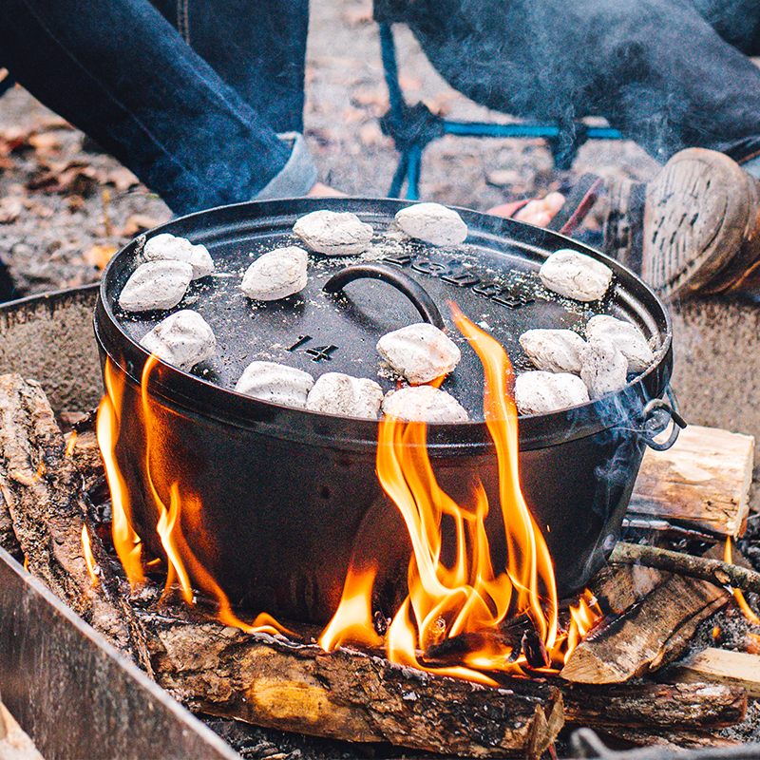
Based on this photo, what's the distance between the white briquette on lid near x=333, y=233 and the wood log near x=655, y=705?
0.376 m.

Tell me the distance from the viewpoint to the wood log near x=655, y=705.
0.657 m.

How far back from the lens is the burning log near x=645, y=633?
0.686 m.

depth of the ash-covered briquette near x=419, y=351
0.625 m.

Point x=734, y=420 is how far from the camera?
0.978 m.

